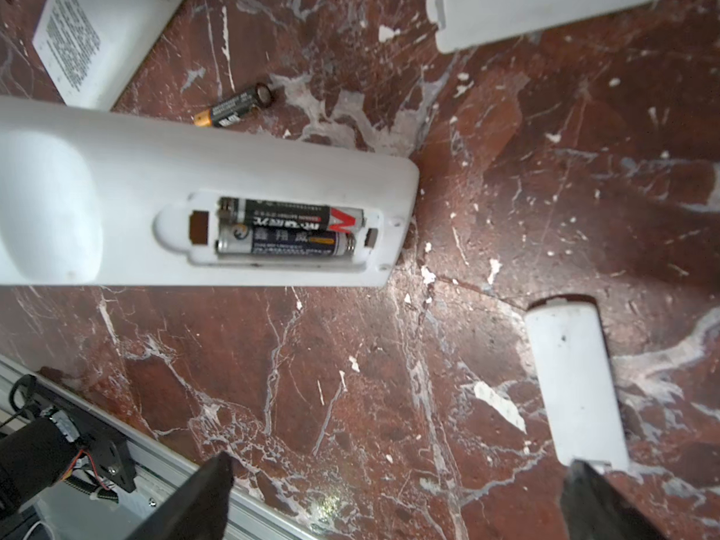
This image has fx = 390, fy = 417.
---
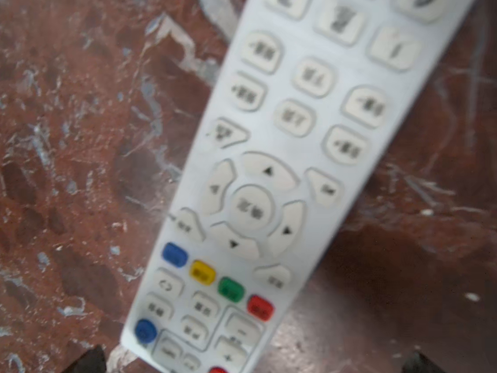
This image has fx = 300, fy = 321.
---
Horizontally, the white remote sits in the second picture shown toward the right.
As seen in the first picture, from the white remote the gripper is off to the right.
